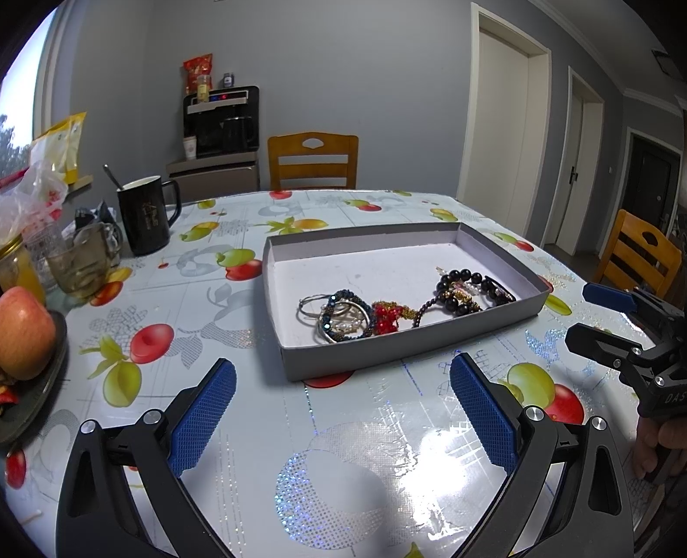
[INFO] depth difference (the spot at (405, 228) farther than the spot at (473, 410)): 28.0 cm
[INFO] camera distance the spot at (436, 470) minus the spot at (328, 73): -96.8 cm
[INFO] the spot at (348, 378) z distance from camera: 19.0 cm
